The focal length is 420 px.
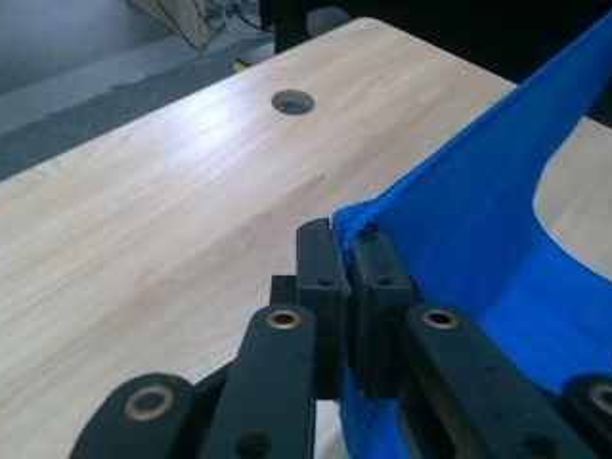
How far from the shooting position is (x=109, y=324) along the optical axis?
28.6 centimetres

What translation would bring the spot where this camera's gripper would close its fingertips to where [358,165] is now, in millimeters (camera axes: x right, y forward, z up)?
(45, 300, 71)

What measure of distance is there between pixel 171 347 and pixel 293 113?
0.283 meters

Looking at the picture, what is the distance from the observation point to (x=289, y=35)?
1.556 meters

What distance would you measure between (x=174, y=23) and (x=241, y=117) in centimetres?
147.4

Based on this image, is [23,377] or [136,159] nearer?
[23,377]

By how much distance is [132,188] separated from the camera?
367 millimetres

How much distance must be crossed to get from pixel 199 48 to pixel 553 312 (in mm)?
1637

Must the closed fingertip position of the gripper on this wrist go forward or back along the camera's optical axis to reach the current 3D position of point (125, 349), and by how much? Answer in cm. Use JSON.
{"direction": "forward", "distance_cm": 16.2}

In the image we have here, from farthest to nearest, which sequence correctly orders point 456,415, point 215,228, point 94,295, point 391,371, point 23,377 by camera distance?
point 215,228
point 94,295
point 23,377
point 391,371
point 456,415

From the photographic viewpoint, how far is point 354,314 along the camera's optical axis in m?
0.085

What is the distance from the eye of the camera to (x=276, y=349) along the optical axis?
63 mm

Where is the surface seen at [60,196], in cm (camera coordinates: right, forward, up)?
(-21.4, 35.3, 2.9)

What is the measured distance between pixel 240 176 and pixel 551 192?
0.306 m

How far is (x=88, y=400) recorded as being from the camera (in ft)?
0.833

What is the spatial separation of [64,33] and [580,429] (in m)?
2.019

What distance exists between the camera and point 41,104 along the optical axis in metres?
1.330

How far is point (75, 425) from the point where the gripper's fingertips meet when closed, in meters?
0.225

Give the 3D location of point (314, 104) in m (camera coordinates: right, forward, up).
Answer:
(0.009, 0.472, 0.142)

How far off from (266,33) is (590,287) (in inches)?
66.86

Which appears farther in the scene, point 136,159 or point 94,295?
point 136,159

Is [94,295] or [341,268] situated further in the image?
[94,295]

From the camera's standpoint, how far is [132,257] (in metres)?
0.321

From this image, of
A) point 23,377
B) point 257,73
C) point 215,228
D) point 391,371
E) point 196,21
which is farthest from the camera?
point 196,21

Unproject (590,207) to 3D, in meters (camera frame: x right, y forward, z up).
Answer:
(0.275, 0.407, 0.021)

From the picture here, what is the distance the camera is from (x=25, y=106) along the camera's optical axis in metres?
1.319

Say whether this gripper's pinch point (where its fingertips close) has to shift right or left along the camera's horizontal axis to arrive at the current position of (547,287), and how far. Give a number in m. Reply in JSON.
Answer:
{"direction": "right", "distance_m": 0.187}
